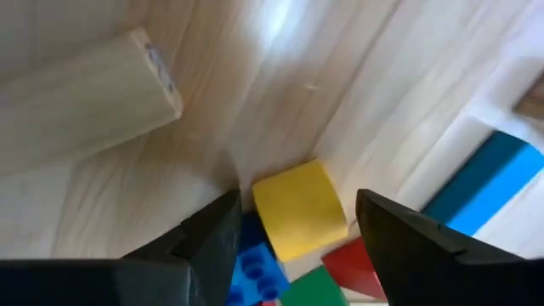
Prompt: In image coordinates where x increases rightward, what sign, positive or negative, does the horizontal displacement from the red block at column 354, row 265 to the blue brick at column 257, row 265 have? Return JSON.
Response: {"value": "negative"}

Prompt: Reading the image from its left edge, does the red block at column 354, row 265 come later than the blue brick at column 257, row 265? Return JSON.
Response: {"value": "yes"}

